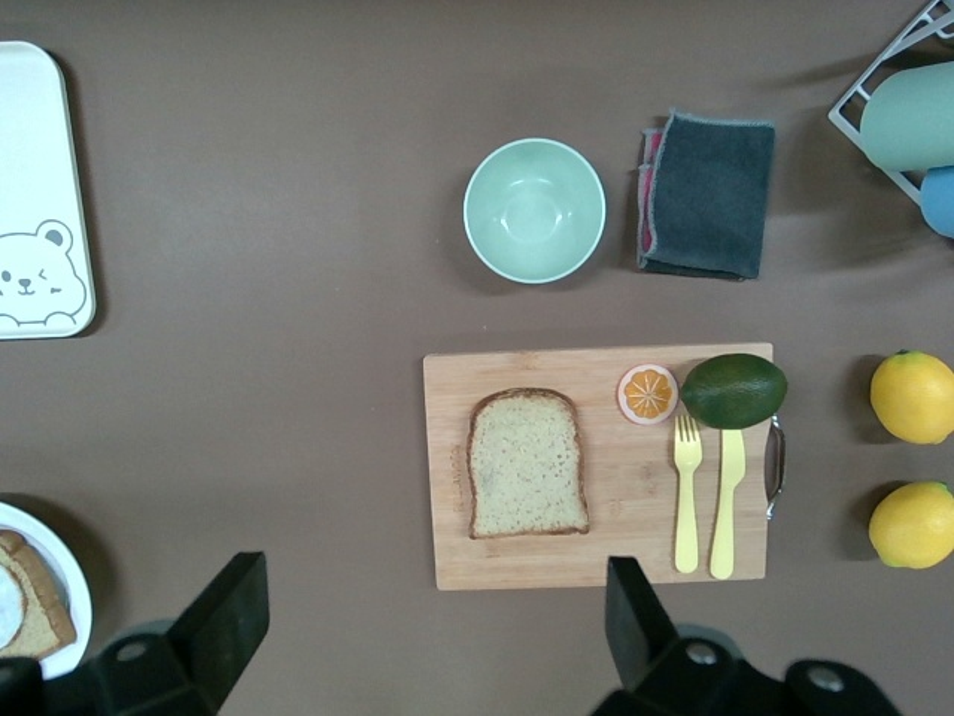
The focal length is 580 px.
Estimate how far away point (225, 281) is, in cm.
55.6
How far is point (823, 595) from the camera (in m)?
0.583
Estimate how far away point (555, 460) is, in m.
0.558
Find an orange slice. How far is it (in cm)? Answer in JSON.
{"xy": [647, 394], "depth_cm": 54.2}
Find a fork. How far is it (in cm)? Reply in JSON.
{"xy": [687, 454], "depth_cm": 54.5}
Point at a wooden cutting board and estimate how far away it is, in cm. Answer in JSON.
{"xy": [631, 469], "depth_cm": 55.7}
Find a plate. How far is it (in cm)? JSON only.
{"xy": [40, 537], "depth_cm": 56.1}
